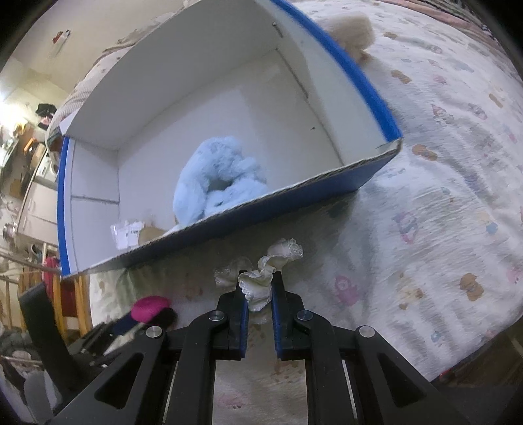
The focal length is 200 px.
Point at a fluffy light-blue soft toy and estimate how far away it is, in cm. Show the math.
Pixel: (215, 176)
Edge pixels: (174, 192), (255, 159)
Size in pixels = sqrt((255 - 174)^2 + (192 - 159)^2) = 87 px
Physical size: about 7.5 cm
Distance from the camera = focal length * physical size / size in pixels = 200 * 7.5 / 87 = 17.2 cm
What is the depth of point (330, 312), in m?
0.142
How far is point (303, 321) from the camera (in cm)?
7.3
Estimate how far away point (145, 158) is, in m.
0.257
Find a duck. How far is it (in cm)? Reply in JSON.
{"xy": [150, 307], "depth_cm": 18.1}
